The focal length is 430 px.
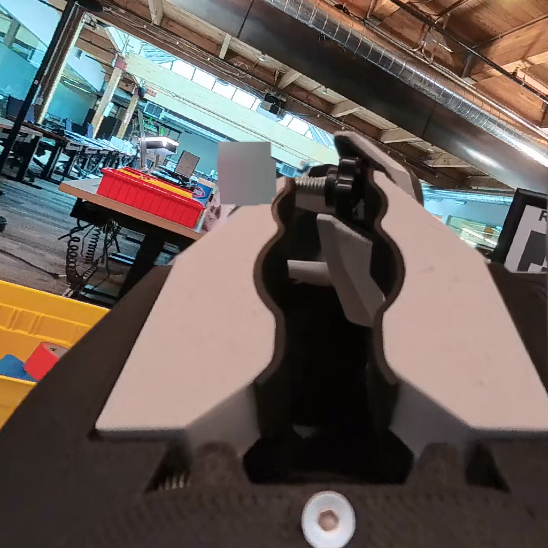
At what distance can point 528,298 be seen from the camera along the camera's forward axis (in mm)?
80

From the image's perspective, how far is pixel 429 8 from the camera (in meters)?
3.79

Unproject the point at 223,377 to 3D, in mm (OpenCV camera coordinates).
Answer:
(-7, 16, 74)

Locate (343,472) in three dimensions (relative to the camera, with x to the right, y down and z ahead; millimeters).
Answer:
(39, 101, 236)

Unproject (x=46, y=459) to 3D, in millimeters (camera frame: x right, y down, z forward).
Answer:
(-30, 24, 67)

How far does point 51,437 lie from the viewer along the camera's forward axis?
0.07 metres

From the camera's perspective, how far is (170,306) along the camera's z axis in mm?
88

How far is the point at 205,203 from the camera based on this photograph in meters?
2.14

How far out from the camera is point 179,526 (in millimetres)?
55

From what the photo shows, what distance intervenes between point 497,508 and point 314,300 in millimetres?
162

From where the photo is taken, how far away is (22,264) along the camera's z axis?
123.46 inches

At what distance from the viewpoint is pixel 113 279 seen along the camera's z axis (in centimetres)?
346.3

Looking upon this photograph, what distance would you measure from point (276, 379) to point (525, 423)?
3.9 centimetres

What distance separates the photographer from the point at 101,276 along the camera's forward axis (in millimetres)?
3479

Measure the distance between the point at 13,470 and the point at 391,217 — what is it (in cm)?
8.5
